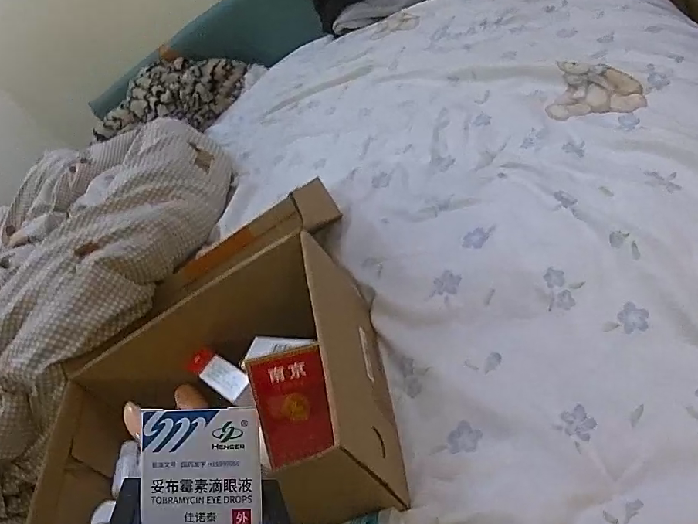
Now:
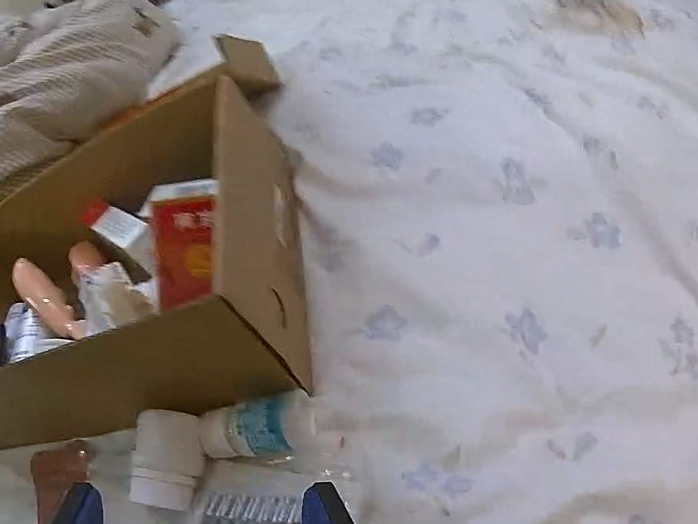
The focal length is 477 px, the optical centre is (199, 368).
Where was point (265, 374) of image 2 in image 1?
[371, 499]
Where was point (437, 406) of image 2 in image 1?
[512, 501]
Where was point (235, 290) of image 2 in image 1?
[349, 438]
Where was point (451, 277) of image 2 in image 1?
[513, 388]
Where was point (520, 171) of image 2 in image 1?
[560, 279]
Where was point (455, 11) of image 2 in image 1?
[480, 114]
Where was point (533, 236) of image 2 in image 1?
[576, 337]
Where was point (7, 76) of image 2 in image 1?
[84, 222]
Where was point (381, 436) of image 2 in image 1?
out of view
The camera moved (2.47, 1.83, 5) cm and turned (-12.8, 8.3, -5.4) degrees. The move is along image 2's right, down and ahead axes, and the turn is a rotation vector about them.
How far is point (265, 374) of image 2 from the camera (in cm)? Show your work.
In image 1: (371, 499)
Lens distortion: too large to triangulate
Depth by eye ~ 21.7 cm
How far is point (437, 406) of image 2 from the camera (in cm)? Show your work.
In image 1: (512, 501)
Lens distortion: too large to triangulate
Depth by eye ~ 19.8 cm
